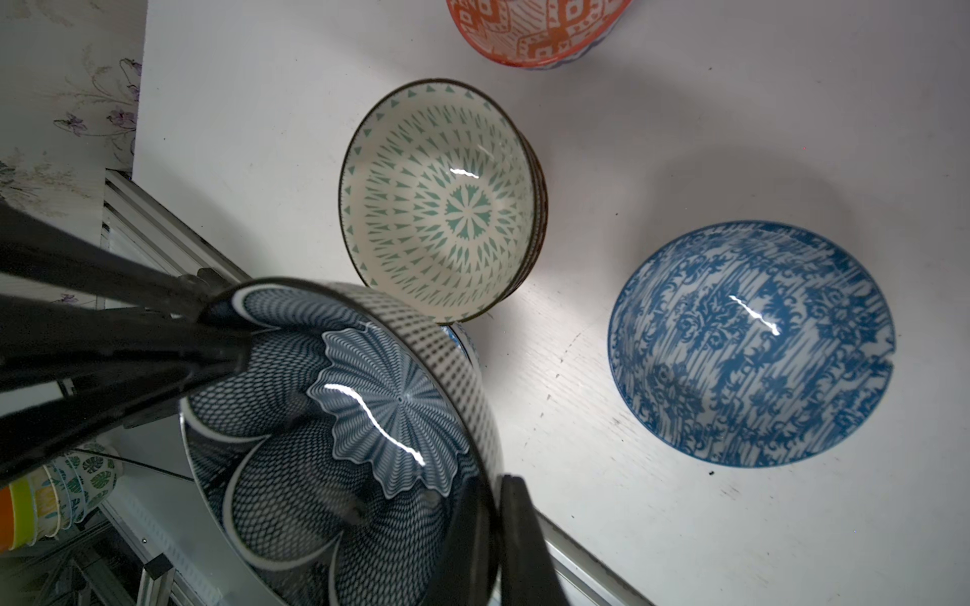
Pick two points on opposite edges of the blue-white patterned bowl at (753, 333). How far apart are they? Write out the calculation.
Actual size ~ 11.5 cm
Edges: (752, 221), (752, 466)
Size in pixels = 466 - 221 = 245 px
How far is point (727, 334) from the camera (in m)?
0.208
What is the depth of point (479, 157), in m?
0.208
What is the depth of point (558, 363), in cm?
26.1
